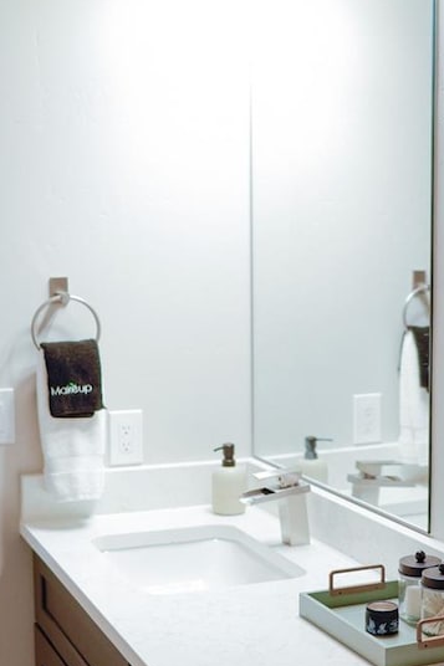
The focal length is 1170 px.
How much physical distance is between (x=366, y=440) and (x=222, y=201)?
75 centimetres

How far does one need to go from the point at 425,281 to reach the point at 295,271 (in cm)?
57

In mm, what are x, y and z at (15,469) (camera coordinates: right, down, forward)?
(-449, 297, 2566)

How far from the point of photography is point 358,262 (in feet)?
7.50

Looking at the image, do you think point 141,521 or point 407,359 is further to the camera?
point 141,521

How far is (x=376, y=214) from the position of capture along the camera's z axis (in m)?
2.20

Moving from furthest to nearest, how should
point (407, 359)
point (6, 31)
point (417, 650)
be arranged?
point (6, 31), point (407, 359), point (417, 650)

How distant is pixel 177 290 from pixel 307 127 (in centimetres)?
49

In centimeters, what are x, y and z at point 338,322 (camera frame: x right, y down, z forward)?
(24, -2, 238)

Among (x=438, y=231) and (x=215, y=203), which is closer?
(x=438, y=231)

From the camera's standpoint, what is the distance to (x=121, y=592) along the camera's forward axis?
207 centimetres

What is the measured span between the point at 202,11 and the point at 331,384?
0.91 metres

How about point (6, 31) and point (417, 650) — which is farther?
point (6, 31)

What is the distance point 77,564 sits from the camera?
2.26 meters

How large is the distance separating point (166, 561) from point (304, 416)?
427mm

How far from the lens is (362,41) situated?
2.23m

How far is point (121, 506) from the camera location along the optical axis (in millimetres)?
2655

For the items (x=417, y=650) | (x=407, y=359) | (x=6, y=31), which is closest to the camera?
(x=417, y=650)

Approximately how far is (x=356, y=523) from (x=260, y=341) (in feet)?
2.04

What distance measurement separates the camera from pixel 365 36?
222cm

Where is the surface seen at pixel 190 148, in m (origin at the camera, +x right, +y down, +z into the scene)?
(-0.07, -0.42, 2.68)

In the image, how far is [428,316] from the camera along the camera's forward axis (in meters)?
2.01

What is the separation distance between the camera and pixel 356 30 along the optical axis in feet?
7.38
